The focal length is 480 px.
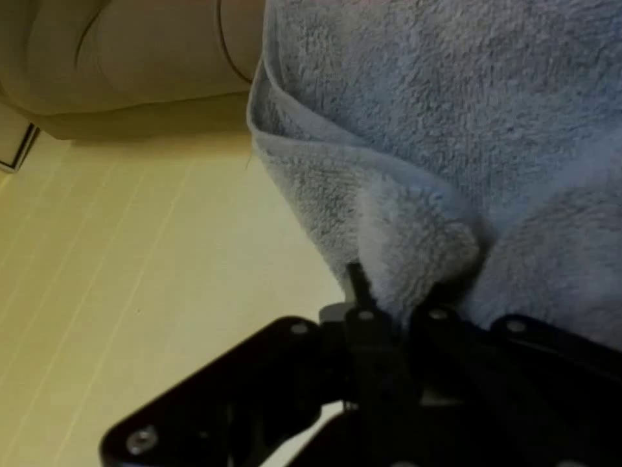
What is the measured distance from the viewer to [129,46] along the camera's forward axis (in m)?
0.360

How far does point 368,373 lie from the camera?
0.314 ft

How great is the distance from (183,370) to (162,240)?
14.1 centimetres

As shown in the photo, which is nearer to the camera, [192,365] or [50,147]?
[192,365]

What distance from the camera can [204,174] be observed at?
480mm

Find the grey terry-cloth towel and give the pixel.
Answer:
(489,97)

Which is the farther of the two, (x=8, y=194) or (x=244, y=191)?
(x=8, y=194)

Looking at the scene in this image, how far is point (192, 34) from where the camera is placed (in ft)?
1.077

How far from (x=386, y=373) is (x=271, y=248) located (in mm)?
305

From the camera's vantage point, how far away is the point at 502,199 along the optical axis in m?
0.147

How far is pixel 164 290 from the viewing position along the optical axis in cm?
43.9

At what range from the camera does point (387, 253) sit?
0.464 feet

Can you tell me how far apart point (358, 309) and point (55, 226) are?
22.34 inches

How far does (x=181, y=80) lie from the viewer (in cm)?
36.4

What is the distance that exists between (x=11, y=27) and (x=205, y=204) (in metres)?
0.235

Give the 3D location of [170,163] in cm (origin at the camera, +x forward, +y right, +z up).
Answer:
(51.7, -15.5, 7.7)

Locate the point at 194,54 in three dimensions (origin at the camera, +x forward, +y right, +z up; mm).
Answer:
(336, -83, 128)
